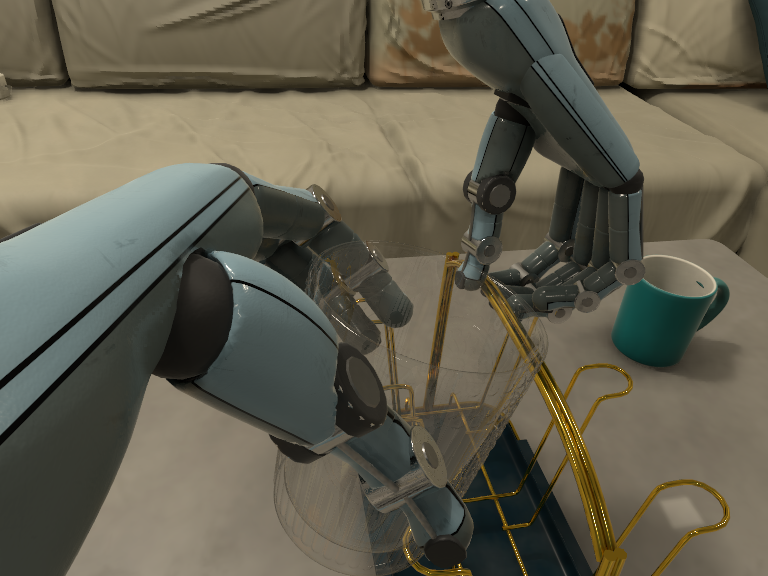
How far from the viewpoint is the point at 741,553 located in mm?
433

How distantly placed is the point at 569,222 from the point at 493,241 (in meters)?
0.055

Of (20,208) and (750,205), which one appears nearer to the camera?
(20,208)

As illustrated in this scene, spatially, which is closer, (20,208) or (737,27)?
(20,208)

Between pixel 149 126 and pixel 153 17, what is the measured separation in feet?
0.973

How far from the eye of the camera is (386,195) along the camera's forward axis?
3.395 feet

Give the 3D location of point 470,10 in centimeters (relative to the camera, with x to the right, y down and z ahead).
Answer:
(3.7, -11.9, 24.2)

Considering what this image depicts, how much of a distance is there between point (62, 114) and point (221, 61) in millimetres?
374

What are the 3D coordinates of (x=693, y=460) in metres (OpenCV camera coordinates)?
(0.276, 0.154, 0.503)

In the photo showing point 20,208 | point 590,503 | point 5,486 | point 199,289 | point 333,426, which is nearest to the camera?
point 5,486

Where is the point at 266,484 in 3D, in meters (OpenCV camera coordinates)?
(-0.096, 0.161, 0.461)

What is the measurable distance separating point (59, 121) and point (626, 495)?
4.099ft

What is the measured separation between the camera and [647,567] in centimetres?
42.0

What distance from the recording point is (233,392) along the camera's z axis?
111mm

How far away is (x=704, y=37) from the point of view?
153.3cm

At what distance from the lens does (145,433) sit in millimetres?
497

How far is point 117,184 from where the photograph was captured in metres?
0.966

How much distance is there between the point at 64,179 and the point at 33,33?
1.830ft

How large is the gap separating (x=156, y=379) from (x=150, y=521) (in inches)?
6.15

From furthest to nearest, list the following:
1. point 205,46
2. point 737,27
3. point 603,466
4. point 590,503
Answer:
1. point 737,27
2. point 205,46
3. point 603,466
4. point 590,503

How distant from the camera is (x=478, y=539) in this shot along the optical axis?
424 mm

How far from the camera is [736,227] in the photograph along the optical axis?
1231 millimetres

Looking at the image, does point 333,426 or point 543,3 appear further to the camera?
point 543,3
